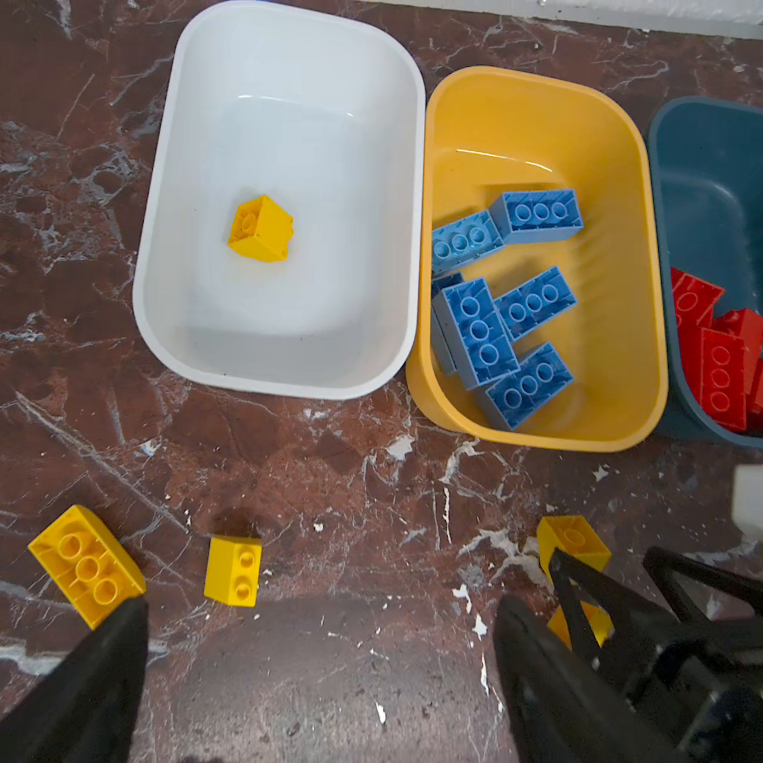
Suppose the image were accidentally flipped horizontally. Would the blue lego seen at (472, 327) then show up to the right or left of the short yellow lego seen at (231, 584)?
Left
The gripper is over the blue lego seen at (472, 327) and must go to the short yellow lego seen at (231, 584). Which way across the image should it move, left or right?
Left
